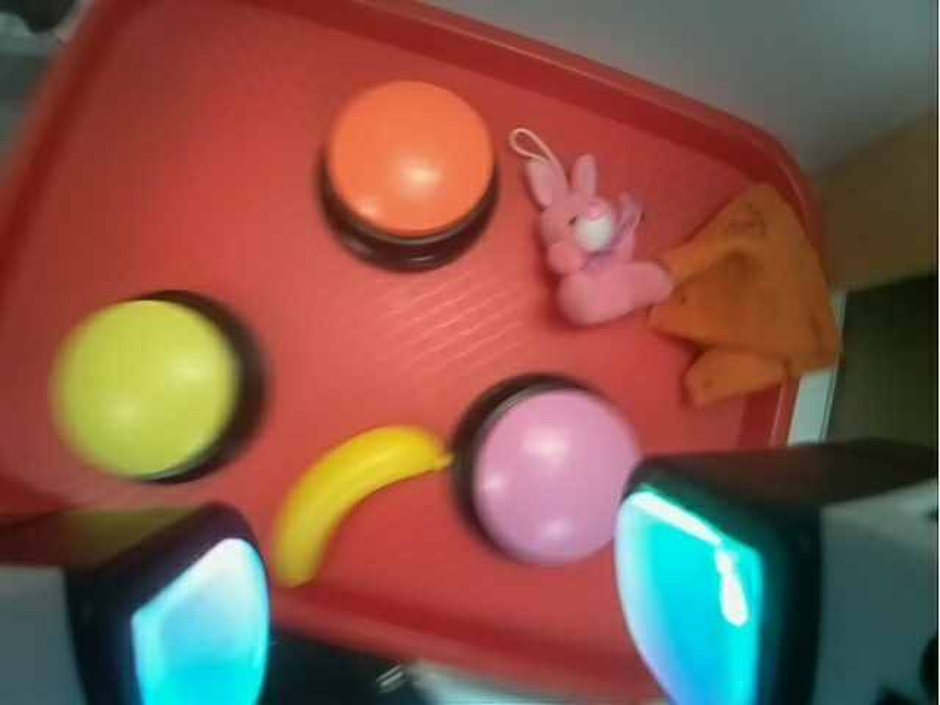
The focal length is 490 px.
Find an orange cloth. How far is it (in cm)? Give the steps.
Location: (749, 300)
Edges: (651, 326), (819, 266)
Size in pixels = sqrt((819 - 651)^2 + (326 - 266)^2) = 178 px
Actual size: about 8.3 cm
Depth = focal length * actual size / size in pixels = 490 * 8.3 / 178 = 22.8 cm
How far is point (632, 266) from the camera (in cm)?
21.6
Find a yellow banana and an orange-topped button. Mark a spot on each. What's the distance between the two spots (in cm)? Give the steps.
Yellow banana: pixel (384, 456), depth: about 21.3 cm
Orange-topped button: pixel (409, 150), depth: about 21.0 cm
Difference across the image: about 13.4 cm
Depth difference = 21.3 - 21.0 = 0.3 cm
Straight-line distance = sqrt(difference across the image^2 + depth difference^2) = sqrt(13.4^2 + 0.3^2) = 13.4 cm
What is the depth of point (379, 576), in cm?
22.7
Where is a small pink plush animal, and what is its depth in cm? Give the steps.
Location: (589, 243)
Edges: (540, 231), (637, 203)
Size in pixels = sqrt((637 - 540)^2 + (231 - 203)^2) = 101 px
Actual size: about 4.6 cm
Depth = focal length * actual size / size in pixels = 490 * 4.6 / 101 = 22.3 cm
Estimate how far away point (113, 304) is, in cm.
22.1
